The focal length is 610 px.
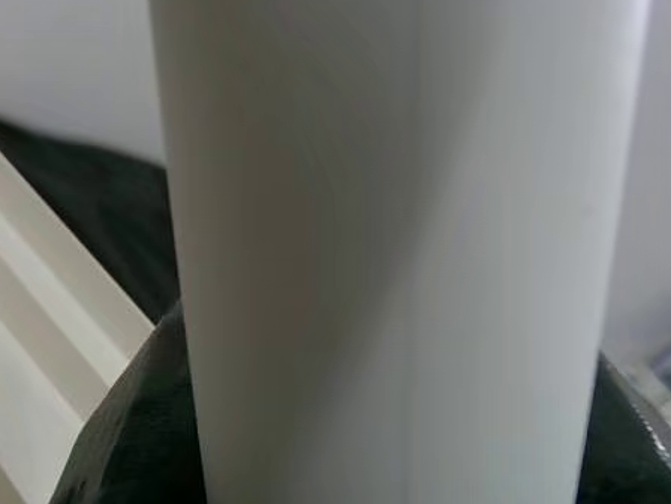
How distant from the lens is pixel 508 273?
0.058 m

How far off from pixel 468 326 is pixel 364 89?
0.024m

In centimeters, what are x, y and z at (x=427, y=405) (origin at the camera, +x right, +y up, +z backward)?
(0.9, -1.5, -5.9)

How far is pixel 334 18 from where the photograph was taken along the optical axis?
5.0 cm

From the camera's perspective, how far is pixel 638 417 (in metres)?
0.065

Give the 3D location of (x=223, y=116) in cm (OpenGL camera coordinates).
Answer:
(-1.0, 1.2, -5.5)

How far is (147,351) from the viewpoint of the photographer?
70mm

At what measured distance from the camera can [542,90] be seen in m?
0.054

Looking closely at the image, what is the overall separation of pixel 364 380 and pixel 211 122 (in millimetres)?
28

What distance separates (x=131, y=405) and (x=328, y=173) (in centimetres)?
3.2

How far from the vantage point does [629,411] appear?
6.6 centimetres

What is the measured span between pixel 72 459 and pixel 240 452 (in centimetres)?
1.9

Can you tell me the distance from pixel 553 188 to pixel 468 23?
1.7 cm

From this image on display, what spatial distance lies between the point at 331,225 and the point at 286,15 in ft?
0.060

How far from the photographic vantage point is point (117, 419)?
0.202 feet

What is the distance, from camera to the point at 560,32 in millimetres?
53

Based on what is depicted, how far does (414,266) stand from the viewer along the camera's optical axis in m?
0.057

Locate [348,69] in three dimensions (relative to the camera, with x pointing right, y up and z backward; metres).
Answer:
(0.001, 0.015, -0.051)
